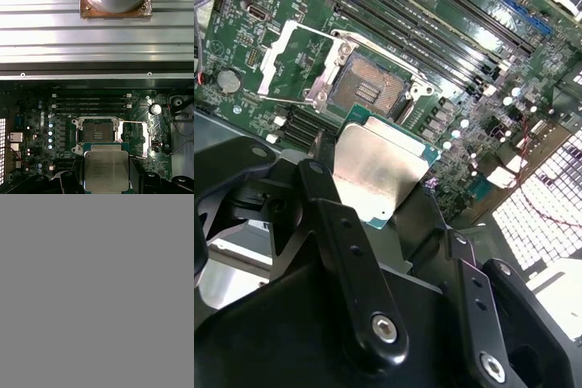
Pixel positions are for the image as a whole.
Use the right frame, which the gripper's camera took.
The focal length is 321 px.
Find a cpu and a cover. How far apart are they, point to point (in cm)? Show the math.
Cpu: pixel (379, 174), depth: about 14.8 cm
Cover: pixel (271, 58), depth: about 22.6 cm
Offset across the image: about 11.0 cm
Depth offset = 22.6 - 14.8 = 7.8 cm
Straight-line distance = sqrt(offset across the image^2 + depth offset^2) = sqrt(11.0^2 + 7.8^2) = 13.5 cm
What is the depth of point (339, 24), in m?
0.258
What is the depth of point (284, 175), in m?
0.109
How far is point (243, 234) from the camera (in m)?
0.209
